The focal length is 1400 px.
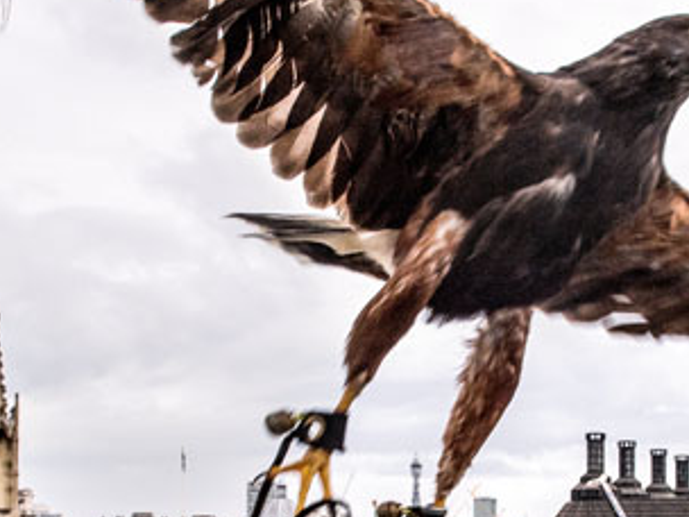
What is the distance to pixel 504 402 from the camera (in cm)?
342

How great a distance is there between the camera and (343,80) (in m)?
3.45

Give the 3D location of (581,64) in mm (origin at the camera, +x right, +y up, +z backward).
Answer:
(616, 504, -3635)

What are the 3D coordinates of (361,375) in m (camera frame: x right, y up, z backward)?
(0.04, -0.27, -3.23)

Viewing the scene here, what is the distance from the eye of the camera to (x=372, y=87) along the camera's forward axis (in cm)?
346

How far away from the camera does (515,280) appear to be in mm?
3474

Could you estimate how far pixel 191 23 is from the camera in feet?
10.9

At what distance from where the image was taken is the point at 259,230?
12.3 ft

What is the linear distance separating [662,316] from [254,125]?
1209mm

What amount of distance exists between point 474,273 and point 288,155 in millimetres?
556

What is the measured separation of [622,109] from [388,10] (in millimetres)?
664

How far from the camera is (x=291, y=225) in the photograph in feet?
12.1

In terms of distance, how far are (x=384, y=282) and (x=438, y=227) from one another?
20 centimetres

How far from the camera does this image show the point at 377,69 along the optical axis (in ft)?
11.3

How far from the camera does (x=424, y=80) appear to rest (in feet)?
11.3

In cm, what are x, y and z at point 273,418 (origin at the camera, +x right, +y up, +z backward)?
(-16, -36, -314)

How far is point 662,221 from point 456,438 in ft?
2.84

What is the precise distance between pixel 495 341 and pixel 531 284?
182 millimetres
